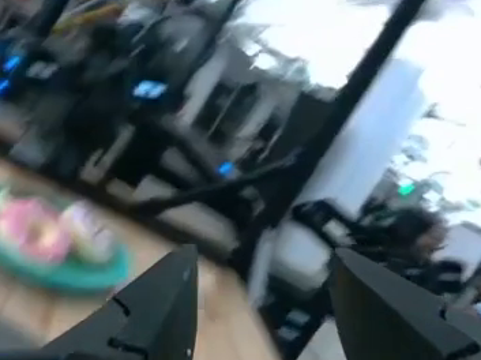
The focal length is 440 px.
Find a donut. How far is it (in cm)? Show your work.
Location: (25, 225)
Edges: (2, 207), (67, 256)
Apparent size = sqrt((67 - 2)^2 + (256 - 207)^2) = 81 px
Real size ≈ 7.1 cm
Distance from the camera = focal length * real size / apparent size = 440 * 7.1 / 81 = 38.6 cm
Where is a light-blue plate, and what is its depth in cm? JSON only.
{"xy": [76, 277], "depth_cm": 37.2}
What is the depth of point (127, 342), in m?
0.060
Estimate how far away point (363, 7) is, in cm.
305.3
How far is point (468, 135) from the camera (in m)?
3.095
